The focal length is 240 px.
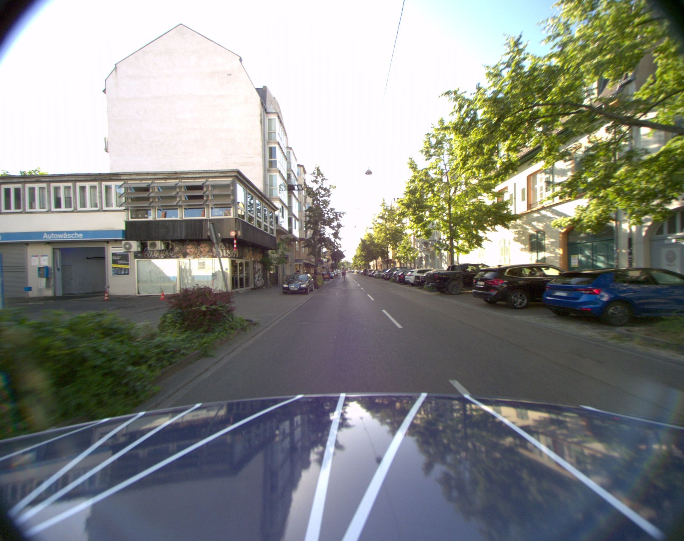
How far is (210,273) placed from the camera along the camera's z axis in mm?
15845

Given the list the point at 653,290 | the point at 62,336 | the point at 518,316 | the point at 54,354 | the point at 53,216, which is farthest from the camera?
the point at 53,216

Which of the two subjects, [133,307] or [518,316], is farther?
[133,307]

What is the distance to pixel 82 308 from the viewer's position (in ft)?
35.0

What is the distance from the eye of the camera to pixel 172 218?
14047 millimetres

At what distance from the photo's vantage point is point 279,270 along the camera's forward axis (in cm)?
2685

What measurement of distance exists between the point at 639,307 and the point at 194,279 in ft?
62.1

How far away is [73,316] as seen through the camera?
8557 millimetres

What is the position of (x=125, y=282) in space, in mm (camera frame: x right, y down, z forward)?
(-13044, 534, 14359)

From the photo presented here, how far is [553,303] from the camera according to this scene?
693 centimetres

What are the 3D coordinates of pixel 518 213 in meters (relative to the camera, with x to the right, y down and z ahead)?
(12.52, -4.25, 17.18)

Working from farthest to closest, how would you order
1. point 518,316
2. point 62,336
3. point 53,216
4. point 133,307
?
point 53,216 → point 133,307 → point 518,316 → point 62,336

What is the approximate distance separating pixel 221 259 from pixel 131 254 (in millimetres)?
4987

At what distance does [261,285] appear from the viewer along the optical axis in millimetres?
20515

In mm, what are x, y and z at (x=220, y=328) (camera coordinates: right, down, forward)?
(-2819, 1270, 5515)

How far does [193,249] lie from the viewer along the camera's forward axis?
14926 millimetres

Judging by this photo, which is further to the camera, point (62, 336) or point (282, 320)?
point (282, 320)

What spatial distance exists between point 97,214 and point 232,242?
286 inches

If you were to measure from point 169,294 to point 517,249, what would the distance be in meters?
23.7

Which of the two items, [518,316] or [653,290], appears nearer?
[653,290]

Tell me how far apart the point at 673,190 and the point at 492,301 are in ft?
16.5

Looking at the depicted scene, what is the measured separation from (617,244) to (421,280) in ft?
34.2

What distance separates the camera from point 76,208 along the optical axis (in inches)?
544
